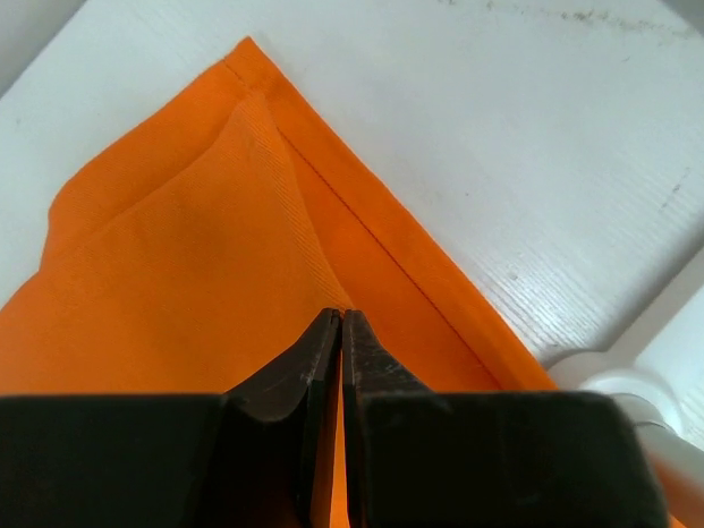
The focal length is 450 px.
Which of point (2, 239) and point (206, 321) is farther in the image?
point (2, 239)

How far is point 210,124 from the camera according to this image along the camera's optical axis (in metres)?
0.218

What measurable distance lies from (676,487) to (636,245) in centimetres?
11.4

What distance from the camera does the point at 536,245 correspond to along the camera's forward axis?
0.703ft

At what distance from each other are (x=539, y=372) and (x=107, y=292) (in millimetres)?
203

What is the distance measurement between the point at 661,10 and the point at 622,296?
140mm

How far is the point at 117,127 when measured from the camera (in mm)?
236

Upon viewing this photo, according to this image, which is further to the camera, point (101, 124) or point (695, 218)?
point (101, 124)

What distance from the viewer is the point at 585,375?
18.8 centimetres

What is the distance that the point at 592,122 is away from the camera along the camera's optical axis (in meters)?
0.214

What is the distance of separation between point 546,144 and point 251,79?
0.150 m

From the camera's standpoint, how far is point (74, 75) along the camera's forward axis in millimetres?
239

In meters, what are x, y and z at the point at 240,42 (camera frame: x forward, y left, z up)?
(0.227, 0.057, 0.113)

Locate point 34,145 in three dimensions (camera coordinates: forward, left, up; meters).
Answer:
(0.240, 0.171, 0.064)

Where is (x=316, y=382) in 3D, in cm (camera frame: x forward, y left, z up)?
(8.5, 0.7, -2.3)

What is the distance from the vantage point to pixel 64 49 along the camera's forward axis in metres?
0.240

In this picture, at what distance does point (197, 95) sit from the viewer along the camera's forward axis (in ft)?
0.727

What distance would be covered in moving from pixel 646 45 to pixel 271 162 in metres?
0.190

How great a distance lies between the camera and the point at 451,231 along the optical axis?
0.716 feet

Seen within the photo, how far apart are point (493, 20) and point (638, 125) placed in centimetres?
8.7
